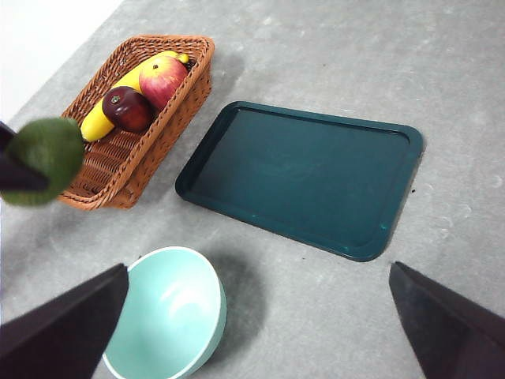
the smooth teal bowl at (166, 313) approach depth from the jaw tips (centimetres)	19.3
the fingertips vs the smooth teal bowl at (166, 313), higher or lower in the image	higher
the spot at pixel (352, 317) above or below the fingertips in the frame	below
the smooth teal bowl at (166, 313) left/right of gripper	left
